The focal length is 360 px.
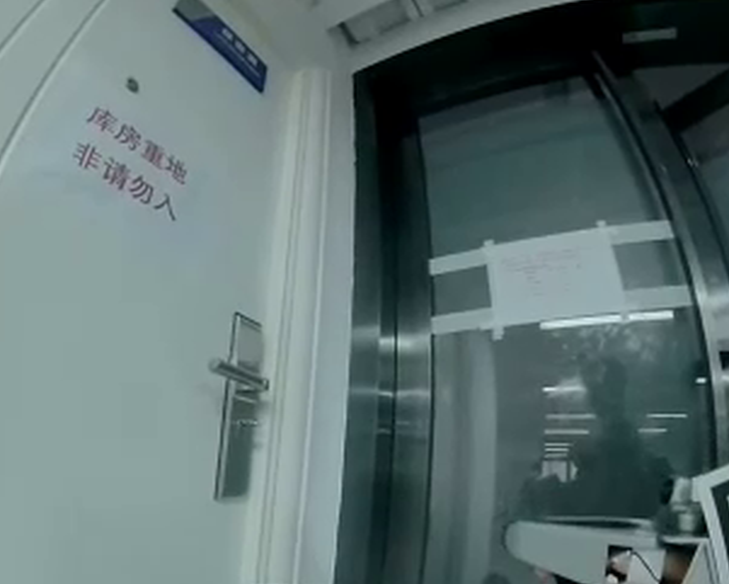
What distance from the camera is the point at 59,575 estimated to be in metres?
0.237

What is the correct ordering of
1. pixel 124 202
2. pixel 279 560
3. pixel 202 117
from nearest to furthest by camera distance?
pixel 124 202 < pixel 279 560 < pixel 202 117

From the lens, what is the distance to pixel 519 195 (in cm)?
113.3

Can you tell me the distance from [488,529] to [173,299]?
844 millimetres

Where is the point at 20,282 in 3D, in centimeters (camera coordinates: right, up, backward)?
(-38.5, 4.1, -31.8)

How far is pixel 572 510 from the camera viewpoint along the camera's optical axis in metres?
0.704

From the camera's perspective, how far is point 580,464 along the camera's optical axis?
74.7 cm

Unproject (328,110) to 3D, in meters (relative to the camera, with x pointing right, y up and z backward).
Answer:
(-0.091, 0.550, -1.119)

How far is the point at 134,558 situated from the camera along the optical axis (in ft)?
1.078

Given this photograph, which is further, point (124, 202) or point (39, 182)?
point (124, 202)

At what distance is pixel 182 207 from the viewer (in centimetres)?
58.1

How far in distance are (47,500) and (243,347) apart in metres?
0.407

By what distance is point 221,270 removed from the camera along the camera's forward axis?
0.631 metres

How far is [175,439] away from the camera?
451 mm

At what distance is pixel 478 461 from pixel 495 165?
0.899 m

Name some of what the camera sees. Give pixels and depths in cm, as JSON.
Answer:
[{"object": "lock plate", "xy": [236, 405], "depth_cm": 57.3}]

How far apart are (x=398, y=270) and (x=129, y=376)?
87.4 centimetres

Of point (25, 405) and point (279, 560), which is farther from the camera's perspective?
point (279, 560)
